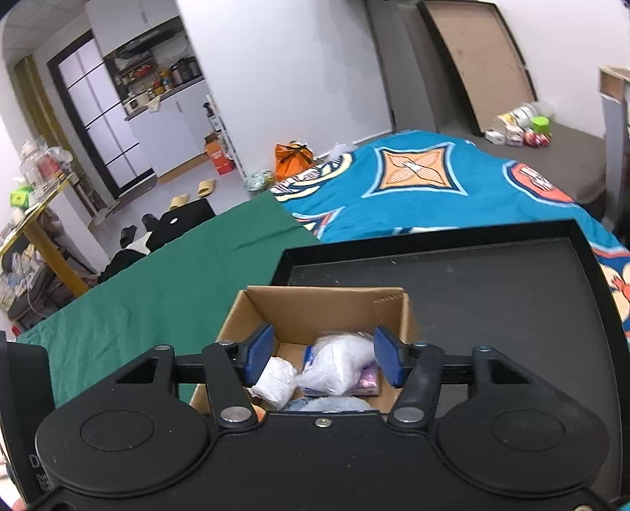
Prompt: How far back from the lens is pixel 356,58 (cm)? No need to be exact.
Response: approx. 122 cm

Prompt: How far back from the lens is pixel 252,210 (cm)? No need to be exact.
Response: approx. 55 cm

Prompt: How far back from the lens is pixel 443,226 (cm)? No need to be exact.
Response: approx. 37 cm

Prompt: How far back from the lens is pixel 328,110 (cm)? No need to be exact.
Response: approx. 135 cm

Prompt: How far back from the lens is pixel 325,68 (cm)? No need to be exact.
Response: approx. 121 cm

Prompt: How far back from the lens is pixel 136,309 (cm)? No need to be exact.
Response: approx. 44 cm

